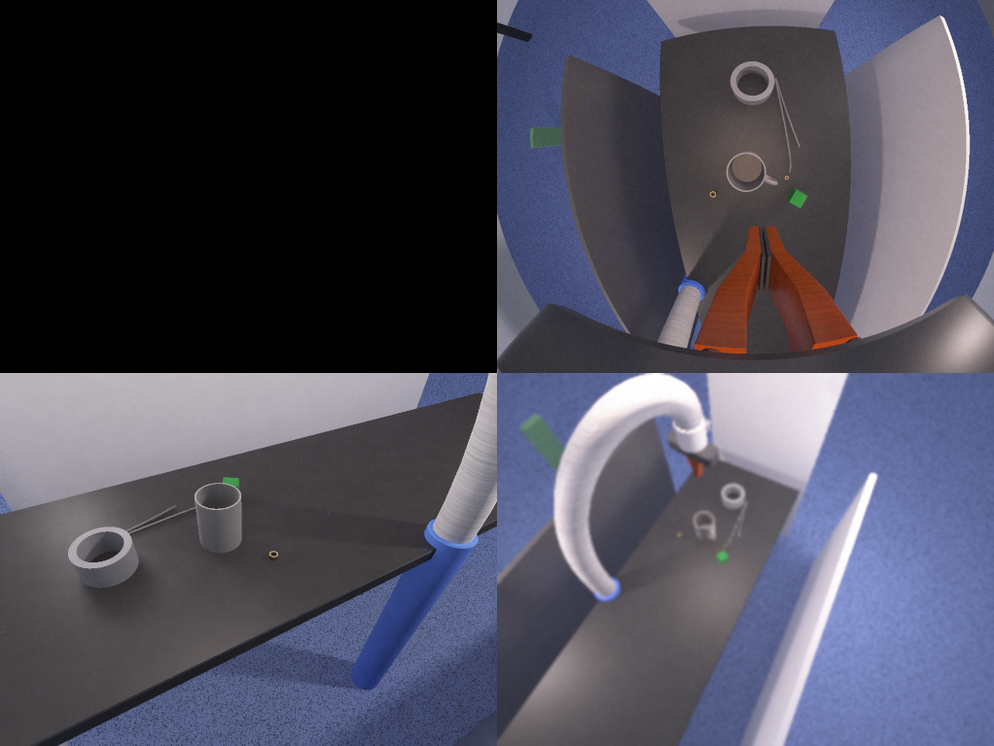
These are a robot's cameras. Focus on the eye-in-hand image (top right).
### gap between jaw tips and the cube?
36.7 centimetres

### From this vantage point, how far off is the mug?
49.3 centimetres

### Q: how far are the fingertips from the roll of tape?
43.6 centimetres

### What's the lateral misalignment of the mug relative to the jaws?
0.9 centimetres to the left

